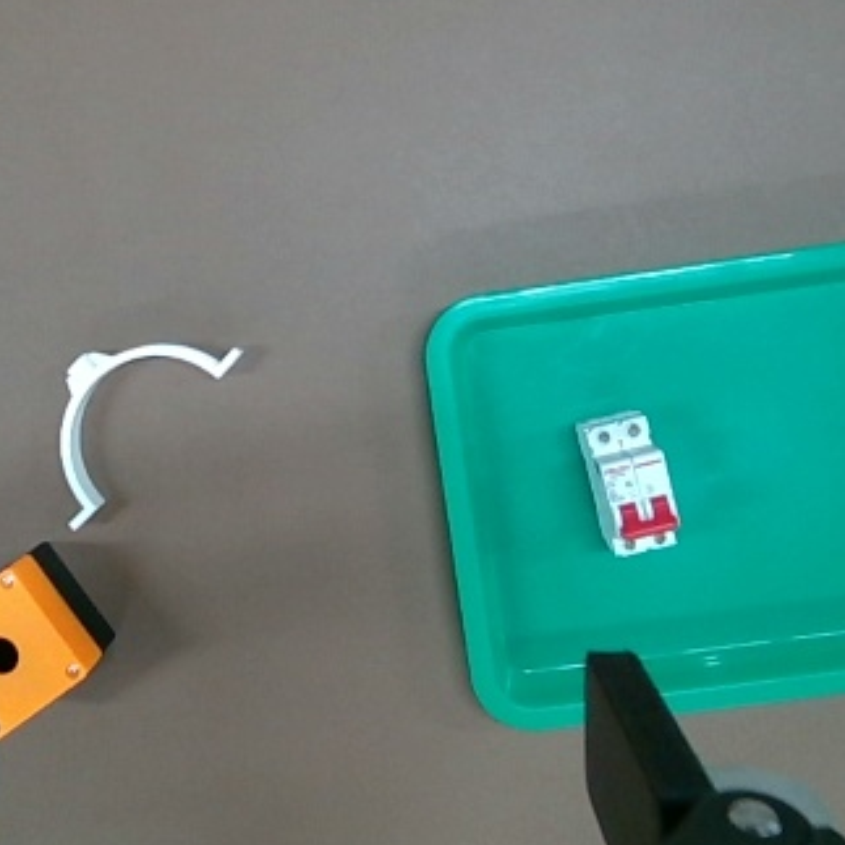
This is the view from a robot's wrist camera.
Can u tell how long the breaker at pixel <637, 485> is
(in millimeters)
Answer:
75
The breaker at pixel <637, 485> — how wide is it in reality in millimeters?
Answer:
41
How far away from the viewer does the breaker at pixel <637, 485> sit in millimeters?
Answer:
556
